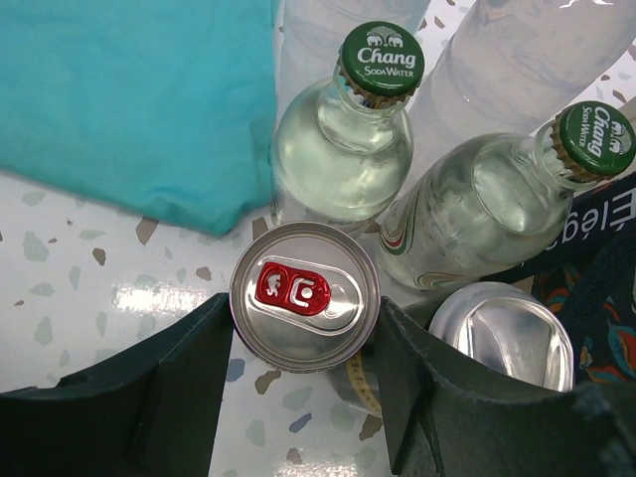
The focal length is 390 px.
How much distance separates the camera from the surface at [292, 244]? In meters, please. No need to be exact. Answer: 0.13 meters
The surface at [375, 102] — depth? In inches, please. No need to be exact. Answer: 5 inches
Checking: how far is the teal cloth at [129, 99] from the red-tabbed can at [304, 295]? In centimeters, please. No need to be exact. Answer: 21 centimeters
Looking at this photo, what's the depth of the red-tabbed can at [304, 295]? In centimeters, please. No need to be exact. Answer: 13 centimeters
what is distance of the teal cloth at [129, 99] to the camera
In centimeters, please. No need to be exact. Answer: 26 centimeters
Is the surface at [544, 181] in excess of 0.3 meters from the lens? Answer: No
